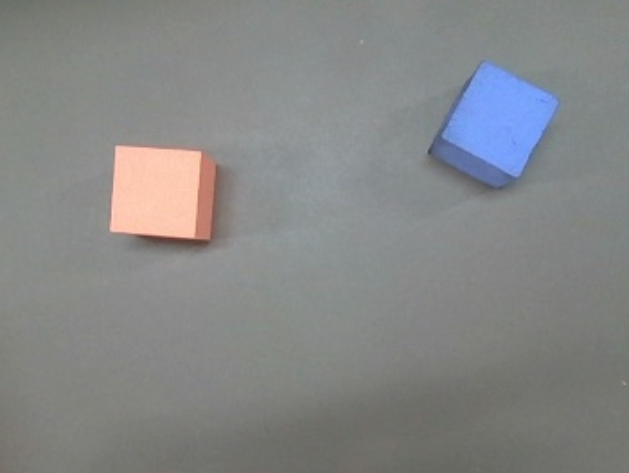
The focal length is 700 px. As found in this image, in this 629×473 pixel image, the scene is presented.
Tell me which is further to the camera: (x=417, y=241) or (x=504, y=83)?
(x=417, y=241)

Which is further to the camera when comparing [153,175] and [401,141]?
[401,141]

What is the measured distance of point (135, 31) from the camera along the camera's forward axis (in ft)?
1.80

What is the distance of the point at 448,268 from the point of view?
21.08 inches

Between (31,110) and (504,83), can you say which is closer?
(504,83)

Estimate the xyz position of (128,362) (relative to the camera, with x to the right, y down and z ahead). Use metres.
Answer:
(-0.147, 0.099, 0.536)

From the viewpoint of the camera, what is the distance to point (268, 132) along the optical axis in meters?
0.54

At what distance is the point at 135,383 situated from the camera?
53.5 centimetres

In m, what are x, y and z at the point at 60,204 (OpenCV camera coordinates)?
(-0.200, -0.025, 0.543)

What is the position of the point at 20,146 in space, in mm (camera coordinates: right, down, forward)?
(-232, -70, 546)

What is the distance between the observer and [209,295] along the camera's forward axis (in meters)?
0.54

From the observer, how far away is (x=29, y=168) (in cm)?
54.5

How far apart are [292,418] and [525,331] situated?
0.625 ft

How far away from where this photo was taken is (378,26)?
0.55 metres

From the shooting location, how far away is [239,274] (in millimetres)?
538

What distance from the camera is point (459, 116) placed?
48.0 cm

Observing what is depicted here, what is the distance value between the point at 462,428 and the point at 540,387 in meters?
0.07

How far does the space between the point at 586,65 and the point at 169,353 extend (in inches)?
15.09

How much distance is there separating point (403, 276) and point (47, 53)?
0.33 meters

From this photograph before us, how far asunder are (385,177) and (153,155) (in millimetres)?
175

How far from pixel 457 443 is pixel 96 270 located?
0.31 meters
